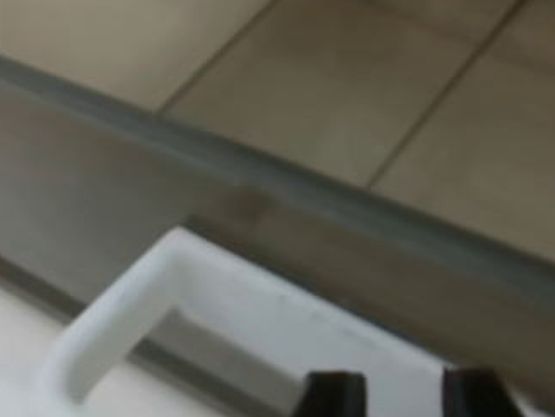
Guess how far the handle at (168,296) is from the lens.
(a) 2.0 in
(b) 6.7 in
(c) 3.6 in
b
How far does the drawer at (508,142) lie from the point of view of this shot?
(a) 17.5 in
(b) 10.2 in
b
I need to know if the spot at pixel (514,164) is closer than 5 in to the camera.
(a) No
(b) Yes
a
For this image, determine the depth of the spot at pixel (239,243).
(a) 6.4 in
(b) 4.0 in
a
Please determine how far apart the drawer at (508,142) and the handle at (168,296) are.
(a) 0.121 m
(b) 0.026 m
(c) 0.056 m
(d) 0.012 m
a
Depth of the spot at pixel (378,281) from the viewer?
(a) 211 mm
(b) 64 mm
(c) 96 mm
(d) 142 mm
d
